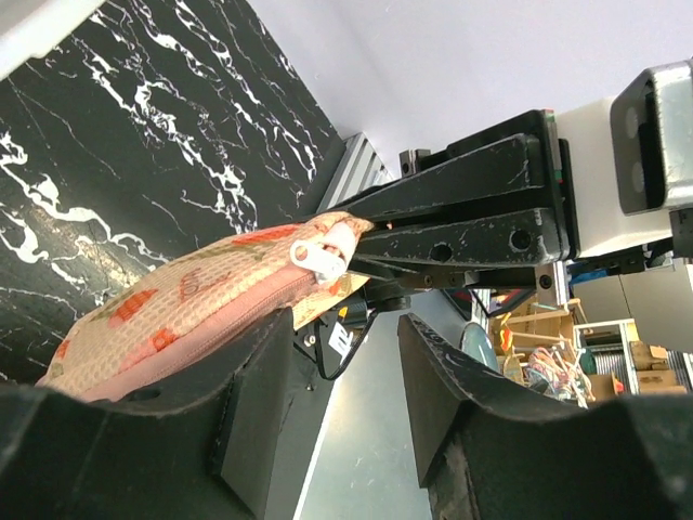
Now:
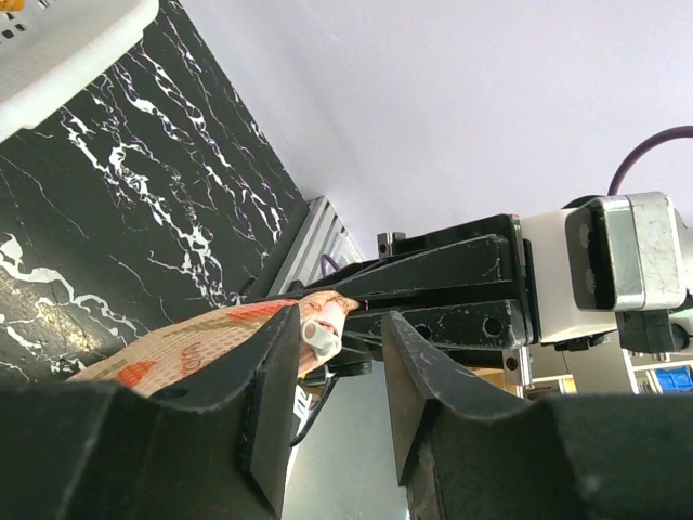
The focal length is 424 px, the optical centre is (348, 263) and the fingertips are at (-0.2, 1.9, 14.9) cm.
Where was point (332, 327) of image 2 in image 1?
[338, 249]
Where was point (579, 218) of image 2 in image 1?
[626, 101]
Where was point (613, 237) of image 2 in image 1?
[666, 116]
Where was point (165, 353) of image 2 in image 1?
[167, 281]
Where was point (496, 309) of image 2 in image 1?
[524, 219]
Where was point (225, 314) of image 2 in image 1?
[231, 241]
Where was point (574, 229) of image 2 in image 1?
[620, 116]
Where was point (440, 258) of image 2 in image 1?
[460, 167]
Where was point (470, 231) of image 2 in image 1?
[496, 135]
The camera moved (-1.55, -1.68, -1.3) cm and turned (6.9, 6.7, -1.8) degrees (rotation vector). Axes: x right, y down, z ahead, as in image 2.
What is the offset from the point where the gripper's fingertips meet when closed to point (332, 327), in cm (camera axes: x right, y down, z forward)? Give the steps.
In image 1: (338, 249)
Lens distortion: small
With the camera's turn undone = (338, 249) rotated by (-6.9, -6.7, 1.8) degrees = (288, 299)
Parallax in x = 288 - 332 = -44 px
Pixels from centre = 288 - 348 = -60 px
Depth = (focal length × move right - pixels from centre × move ahead) / parallax = (424 × (-1.55) - (-60) × (-1.3)) / (-44) = (-657.2 - 78) / (-44) = -735.2 / (-44) = 16.7 cm
Right of the camera = (x - centre x) × depth / focal length = (332 - 348) × 16.7 / 424 = -0.6 cm
Down from the camera = (y - centre y) × depth / focal length = (327 - 263) × 16.7 / 424 = 2.5 cm
Offset = (right, down, depth) - fingertips = (-0.6, 2.5, 16.7) - (-0.2, 1.9, 14.9) = (-0.4, 0.6, 1.8) cm
Between the fingers? maybe
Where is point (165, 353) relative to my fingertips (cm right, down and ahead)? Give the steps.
In image 1: (167, 281)
Lens distortion: small
With the camera's turn undone = (167, 281) rotated by (-6.9, -6.7, 1.8) degrees = (101, 328)
Parallax in x = 101 - 165 = -64 px
Pixels from centre = 101 - 348 = -247 px
Depth = (focal length × move right - pixels from centre × move ahead) / parallax = (424 × (-1.55) - (-247) × (-1.3)) / (-64) = (-657.2 - 321.1) / (-64) = -978.3 / (-64) = 15.3 cm
Right of the camera = (x - centre x) × depth / focal length = (165 - 348) × 15.3 / 424 = -6.6 cm
Down from the camera = (y - centre y) × depth / focal length = (353 - 263) × 15.3 / 424 = 3.2 cm
Offset = (right, down, depth) - fingertips = (-6.6, 3.2, 15.3) - (-0.2, 1.9, 14.9) = (-6.4, 1.3, 0.4) cm
Between the fingers? no
